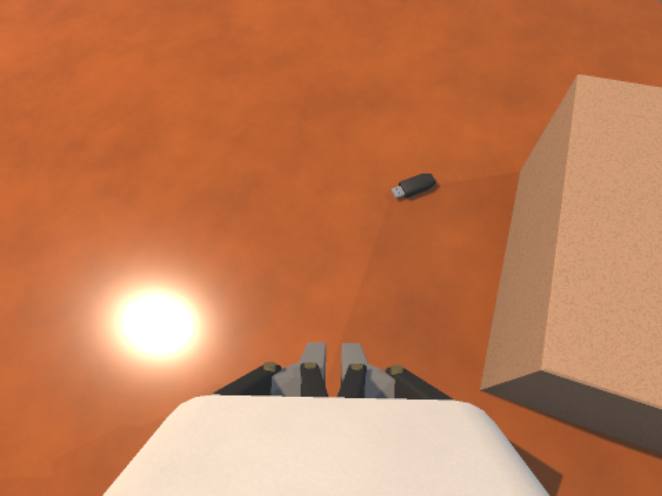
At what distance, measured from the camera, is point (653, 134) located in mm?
169

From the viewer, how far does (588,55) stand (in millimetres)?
308

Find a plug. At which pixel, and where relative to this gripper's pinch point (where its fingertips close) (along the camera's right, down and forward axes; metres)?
[414,185], offset (0.057, -0.098, 0.086)

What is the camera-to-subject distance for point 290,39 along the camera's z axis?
0.351 meters

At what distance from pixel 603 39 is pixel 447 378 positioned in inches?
12.72

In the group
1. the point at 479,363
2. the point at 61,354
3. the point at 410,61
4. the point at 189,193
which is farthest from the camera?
the point at 410,61

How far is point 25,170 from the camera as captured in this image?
307 mm

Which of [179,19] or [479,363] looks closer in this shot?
[479,363]

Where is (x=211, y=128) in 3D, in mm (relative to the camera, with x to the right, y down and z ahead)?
(-100, -99, 309)

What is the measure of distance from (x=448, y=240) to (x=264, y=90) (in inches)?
8.12

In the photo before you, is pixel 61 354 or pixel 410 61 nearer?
pixel 61 354

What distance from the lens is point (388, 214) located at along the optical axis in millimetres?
258

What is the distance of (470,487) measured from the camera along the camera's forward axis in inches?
2.62

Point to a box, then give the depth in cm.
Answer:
[648,276], 14.1 cm

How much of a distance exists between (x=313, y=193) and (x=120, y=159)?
16.4 centimetres

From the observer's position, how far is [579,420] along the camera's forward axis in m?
0.183

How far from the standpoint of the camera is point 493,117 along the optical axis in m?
0.288

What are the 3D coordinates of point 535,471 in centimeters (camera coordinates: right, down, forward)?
(10.4, 11.4, 18.6)

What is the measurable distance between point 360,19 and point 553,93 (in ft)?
0.616
